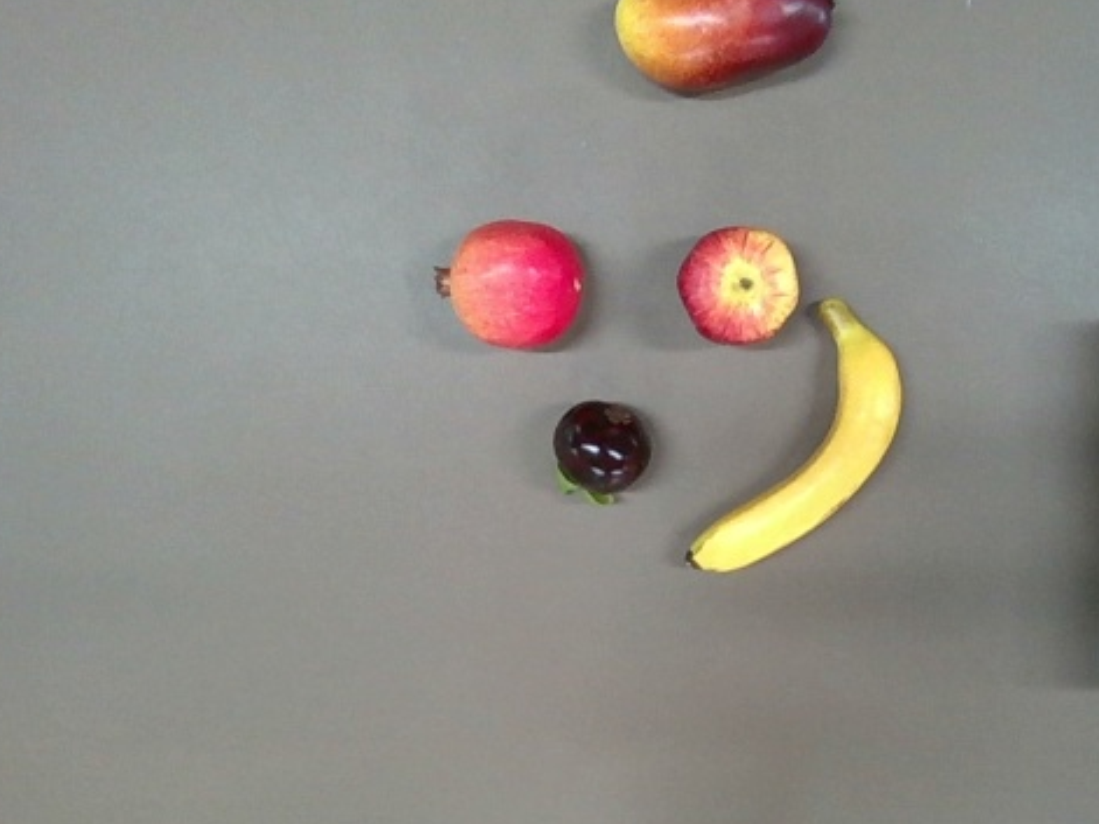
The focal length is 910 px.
### Of the banana or the uniformly red round fruit located at x=514, y=274, which one would someone be wrong to call the one on the left in this photo?
The banana

### After img = np.flipud(img), which side of the uniformly red round fruit located at x=514, y=274 is the red-and-yellow apple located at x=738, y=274 on, left or right?
Right

### Would a robot be mistaken if it reported that the banana appears left of the small dark fruit located at x=603, y=449 in the camera image?
Yes

### Does a band rising from the image's bottom edge touch the red-and-yellow apple before it touches the banana?
No

